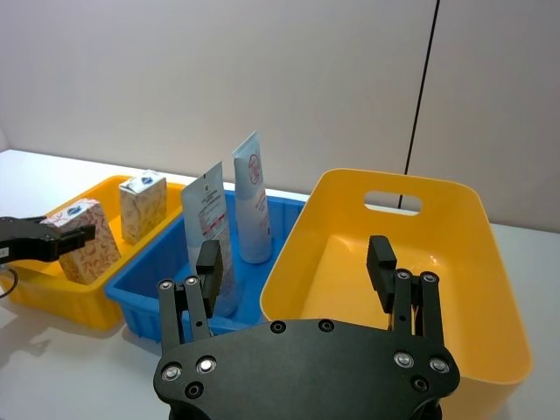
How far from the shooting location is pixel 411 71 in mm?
503

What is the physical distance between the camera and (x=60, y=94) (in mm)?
717

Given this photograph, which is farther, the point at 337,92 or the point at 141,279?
the point at 337,92

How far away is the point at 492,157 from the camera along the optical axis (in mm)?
530

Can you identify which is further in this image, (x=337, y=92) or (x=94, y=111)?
(x=94, y=111)

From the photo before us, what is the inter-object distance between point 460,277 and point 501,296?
0.366 feet

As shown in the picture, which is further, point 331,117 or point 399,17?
point 331,117

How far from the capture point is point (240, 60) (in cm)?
57.0

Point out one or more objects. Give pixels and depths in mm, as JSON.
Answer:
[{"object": "pouch", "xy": [208, 220], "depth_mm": 334}, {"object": "white tube", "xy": [252, 198], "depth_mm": 414}]

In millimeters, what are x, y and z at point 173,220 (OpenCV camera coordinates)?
(-143, 16, 455)

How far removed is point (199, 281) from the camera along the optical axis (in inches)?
6.07

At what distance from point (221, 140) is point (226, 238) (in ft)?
1.125

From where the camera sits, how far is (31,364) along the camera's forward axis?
353mm

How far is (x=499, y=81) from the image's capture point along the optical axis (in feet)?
1.560

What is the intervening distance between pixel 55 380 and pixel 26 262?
0.175 m

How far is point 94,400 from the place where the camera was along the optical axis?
1.068ft

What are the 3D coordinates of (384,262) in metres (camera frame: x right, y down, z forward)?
(0.050, 0.026, 0.165)

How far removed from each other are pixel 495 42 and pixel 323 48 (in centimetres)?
23.4
